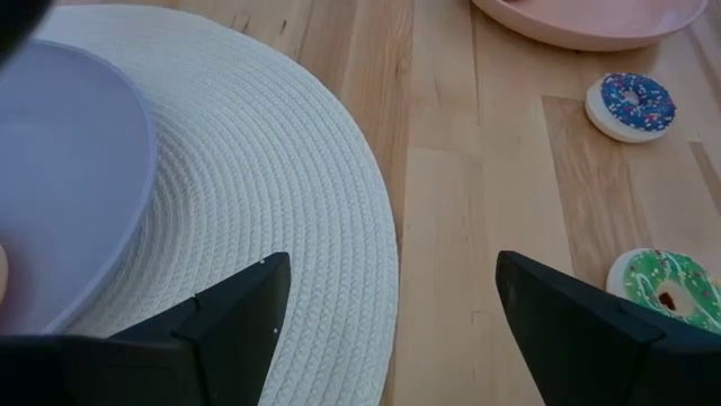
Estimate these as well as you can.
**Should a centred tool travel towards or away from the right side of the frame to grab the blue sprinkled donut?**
towards

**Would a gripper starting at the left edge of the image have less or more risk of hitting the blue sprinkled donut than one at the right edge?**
less

